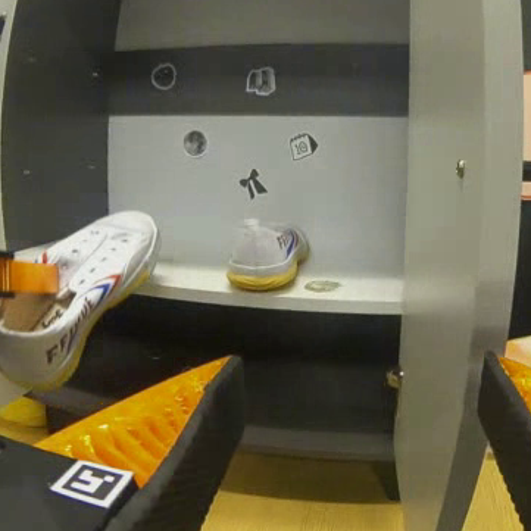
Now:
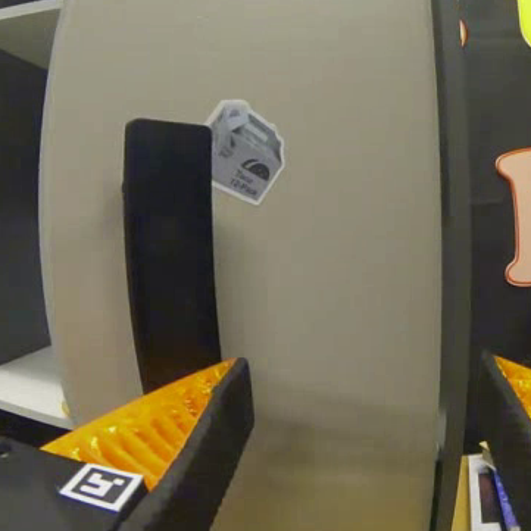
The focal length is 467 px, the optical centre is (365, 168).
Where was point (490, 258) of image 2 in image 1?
hidden
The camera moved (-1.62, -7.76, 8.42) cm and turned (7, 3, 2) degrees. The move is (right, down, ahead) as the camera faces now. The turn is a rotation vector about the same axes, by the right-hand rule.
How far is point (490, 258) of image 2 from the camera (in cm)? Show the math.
In image 1: hidden, so can't triangulate
Estimated depth ≈ 90.4 cm
